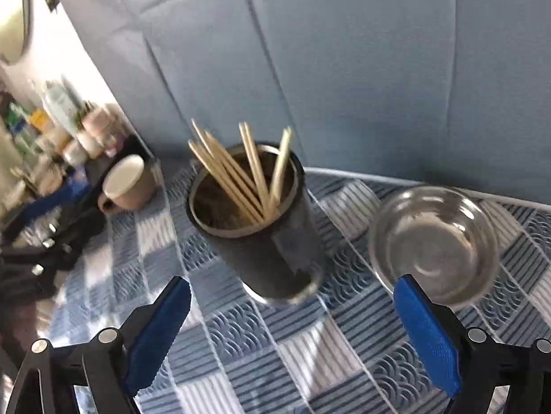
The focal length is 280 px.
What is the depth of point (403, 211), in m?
0.331
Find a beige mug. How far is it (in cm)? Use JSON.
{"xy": [129, 184], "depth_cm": 46.9}
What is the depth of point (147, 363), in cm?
7.1
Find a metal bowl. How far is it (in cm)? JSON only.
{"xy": [429, 232], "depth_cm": 32.2}
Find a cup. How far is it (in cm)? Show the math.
Location: (278, 258)
Edge pixels: (212, 246), (313, 220)
Apparent size = sqrt((313 - 212)^2 + (246 - 220)^2) = 104 px
Actual size ≈ 9.0 cm
Depth = focal length * actual size / apparent size = 280 * 9.0 / 104 = 24.2 cm
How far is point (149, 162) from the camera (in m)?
0.564
